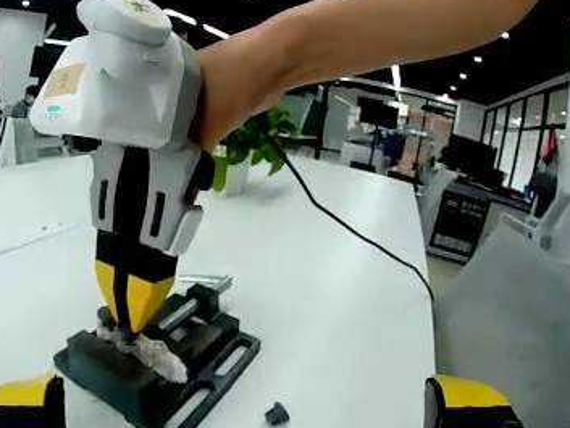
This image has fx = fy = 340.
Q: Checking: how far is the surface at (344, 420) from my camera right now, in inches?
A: 10 inches
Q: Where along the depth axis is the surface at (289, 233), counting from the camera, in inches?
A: 27 inches
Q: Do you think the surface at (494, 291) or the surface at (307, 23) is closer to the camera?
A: The surface at (307, 23)
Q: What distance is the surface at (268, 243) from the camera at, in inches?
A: 24 inches
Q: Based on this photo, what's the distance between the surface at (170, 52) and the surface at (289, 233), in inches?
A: 22 inches
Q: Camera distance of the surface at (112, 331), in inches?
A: 9 inches
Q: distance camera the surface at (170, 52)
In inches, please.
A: 6 inches
